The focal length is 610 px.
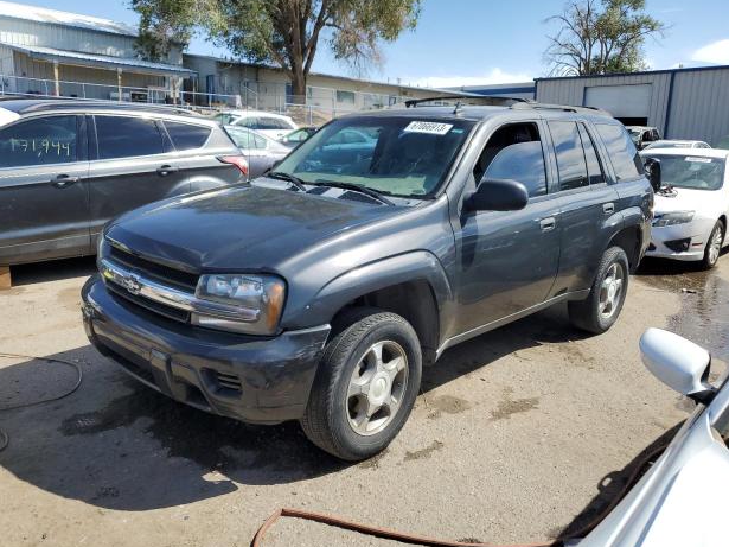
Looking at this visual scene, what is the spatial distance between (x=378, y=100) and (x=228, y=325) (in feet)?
126

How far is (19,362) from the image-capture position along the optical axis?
14.0 ft

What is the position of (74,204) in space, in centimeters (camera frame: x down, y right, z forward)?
(-68, -288, 605)

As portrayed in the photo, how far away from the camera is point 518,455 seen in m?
3.44

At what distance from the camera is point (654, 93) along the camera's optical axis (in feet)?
86.1

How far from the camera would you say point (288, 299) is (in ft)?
9.04

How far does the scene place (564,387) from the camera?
4.38m

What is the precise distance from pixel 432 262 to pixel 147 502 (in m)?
1.86

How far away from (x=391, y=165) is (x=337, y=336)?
142 centimetres

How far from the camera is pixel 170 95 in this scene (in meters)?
33.5

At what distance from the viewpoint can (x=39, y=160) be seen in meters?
5.92

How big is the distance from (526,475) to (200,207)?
2.37 meters

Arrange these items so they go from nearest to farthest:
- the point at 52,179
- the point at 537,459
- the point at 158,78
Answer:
the point at 537,459, the point at 52,179, the point at 158,78

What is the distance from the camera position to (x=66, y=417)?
11.7 feet

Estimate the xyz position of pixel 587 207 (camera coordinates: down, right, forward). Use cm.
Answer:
(-51, 170, 468)

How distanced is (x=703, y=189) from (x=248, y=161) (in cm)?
640

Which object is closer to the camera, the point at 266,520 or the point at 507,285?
the point at 266,520

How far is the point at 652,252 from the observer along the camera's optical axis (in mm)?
8184

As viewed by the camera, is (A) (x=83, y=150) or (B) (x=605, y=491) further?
(A) (x=83, y=150)

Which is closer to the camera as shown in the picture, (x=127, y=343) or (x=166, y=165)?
(x=127, y=343)

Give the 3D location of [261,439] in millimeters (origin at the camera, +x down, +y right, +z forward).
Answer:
(929, -578, 3421)

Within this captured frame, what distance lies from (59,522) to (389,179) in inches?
98.8

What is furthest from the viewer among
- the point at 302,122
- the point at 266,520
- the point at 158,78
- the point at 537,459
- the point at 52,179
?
the point at 158,78
